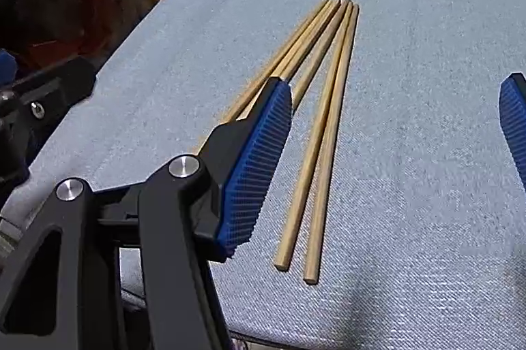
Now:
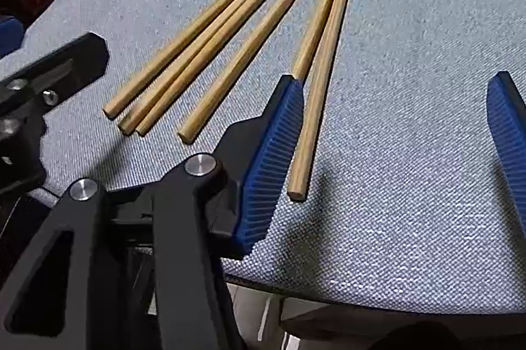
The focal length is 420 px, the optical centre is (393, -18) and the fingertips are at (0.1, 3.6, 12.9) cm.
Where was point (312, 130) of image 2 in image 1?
[319, 228]
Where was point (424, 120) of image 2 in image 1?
[406, 217]
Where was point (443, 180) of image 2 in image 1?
[421, 265]
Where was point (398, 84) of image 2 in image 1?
[385, 187]
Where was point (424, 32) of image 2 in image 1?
[406, 138]
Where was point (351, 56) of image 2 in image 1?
[346, 163]
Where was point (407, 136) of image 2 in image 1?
[393, 231]
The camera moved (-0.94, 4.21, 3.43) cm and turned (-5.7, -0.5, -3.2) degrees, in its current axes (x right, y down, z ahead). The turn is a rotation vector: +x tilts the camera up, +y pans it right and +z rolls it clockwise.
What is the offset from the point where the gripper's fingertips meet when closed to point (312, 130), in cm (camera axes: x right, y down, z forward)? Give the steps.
Match in image 1: (319, 228)
Lens distortion: too large to triangulate
Depth by eye: about 14.9 cm
Right of the camera: about -3.1 cm
Down from the camera: about 5.6 cm
Offset = (right, down, depth) - fingertips = (-3.1, 5.6, 14.9) - (0.1, 3.6, 12.9) = (-3.2, 2.0, 2.0) cm
Between the fingers? no
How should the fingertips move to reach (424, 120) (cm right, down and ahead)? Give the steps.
Match in image 1: (406, 217)
Lens distortion: too large to triangulate
Depth by eye: about 15.5 cm
Right of the camera: about 1.2 cm
Down from the camera: about 5.3 cm
Offset = (right, down, depth) - fingertips = (1.2, 5.3, 15.5) - (0.1, 3.6, 12.9) = (1.1, 1.7, 2.6) cm
Between the fingers? no
